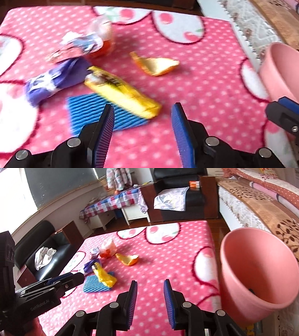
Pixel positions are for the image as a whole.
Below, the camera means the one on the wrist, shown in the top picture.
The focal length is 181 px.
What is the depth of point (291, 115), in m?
0.12
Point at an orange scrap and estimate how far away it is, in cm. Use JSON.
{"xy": [156, 65], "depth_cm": 27.3}
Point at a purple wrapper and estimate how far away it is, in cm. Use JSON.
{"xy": [55, 80], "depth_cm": 20.7}
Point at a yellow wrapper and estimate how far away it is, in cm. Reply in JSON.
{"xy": [121, 91], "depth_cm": 20.0}
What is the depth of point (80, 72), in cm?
23.2
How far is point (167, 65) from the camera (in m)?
0.27
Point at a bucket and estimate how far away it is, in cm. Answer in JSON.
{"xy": [295, 76], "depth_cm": 36.5}
